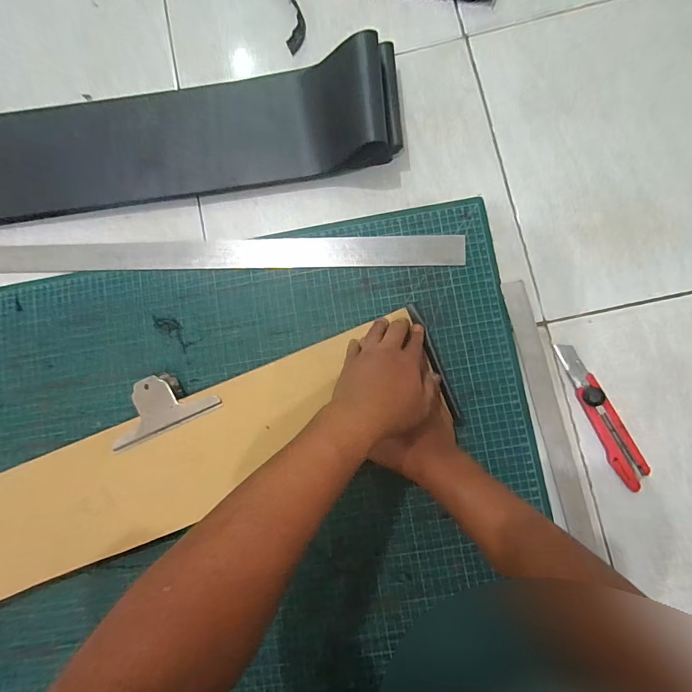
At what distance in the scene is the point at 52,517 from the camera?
0.456 metres

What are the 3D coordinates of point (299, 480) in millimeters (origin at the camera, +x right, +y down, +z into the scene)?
(-33, 96, 267)

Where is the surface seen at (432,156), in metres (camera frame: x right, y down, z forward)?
(0.111, -0.243, 0.483)

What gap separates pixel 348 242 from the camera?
0.481 meters

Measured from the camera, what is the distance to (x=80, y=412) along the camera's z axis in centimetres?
49.6

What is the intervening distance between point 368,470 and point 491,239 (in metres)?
0.323

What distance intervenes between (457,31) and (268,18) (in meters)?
0.260

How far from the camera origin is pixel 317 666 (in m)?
0.434

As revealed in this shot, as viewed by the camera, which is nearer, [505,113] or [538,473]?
[538,473]

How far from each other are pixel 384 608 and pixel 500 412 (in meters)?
0.263

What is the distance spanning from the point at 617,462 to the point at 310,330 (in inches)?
15.30

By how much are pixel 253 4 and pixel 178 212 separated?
315 millimetres

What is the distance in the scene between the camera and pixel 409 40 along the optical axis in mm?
502

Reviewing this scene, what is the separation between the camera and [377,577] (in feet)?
1.435

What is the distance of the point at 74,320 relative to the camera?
0.513m

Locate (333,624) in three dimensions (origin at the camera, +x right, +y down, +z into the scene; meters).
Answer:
(-0.014, 0.324, 0.438)

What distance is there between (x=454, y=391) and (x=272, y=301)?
254mm

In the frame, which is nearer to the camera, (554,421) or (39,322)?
(554,421)

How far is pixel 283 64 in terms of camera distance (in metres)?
0.518

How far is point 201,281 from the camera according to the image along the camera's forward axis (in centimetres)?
49.9

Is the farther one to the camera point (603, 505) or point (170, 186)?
point (170, 186)
